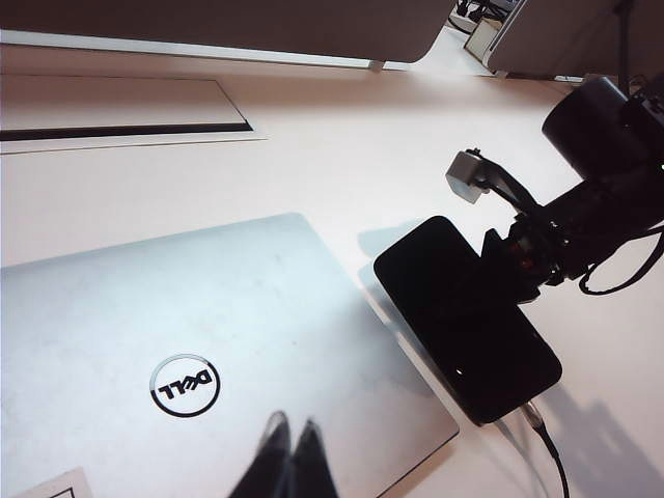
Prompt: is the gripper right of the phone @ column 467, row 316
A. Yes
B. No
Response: B

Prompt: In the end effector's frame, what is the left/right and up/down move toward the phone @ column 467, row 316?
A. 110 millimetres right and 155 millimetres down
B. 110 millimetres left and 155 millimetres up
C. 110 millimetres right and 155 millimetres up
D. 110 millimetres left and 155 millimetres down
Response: A

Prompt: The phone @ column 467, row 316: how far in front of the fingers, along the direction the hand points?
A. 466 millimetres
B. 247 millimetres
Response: B

